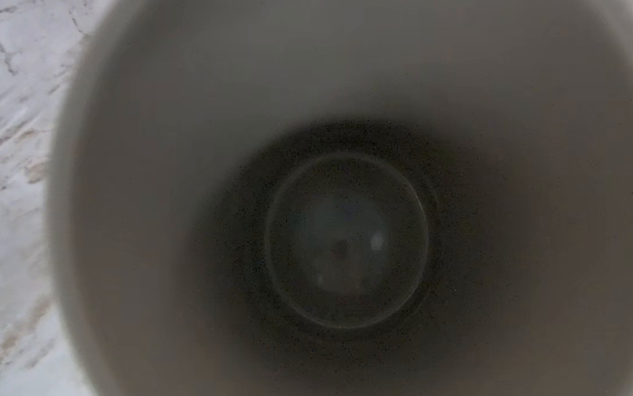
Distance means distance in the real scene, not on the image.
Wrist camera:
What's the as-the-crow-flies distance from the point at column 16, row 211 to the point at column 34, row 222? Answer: 1.0 cm
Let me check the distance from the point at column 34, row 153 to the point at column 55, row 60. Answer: 4.2 cm
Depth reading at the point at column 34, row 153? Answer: 19.4 cm
